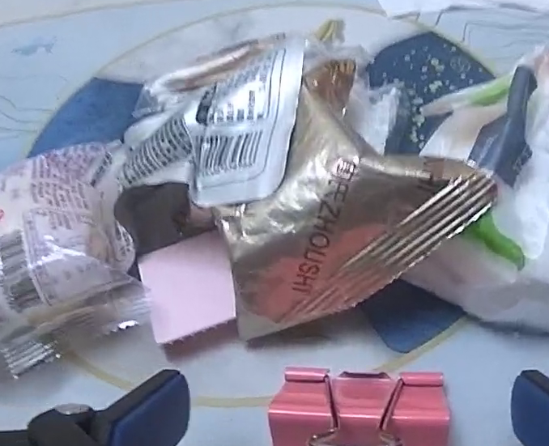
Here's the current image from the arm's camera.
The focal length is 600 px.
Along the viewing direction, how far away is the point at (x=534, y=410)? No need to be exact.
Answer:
Maybe 11 cm.
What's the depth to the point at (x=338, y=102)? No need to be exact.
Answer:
About 20 cm from the camera.
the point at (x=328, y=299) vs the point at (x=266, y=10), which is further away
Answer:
The point at (x=266, y=10), by depth.
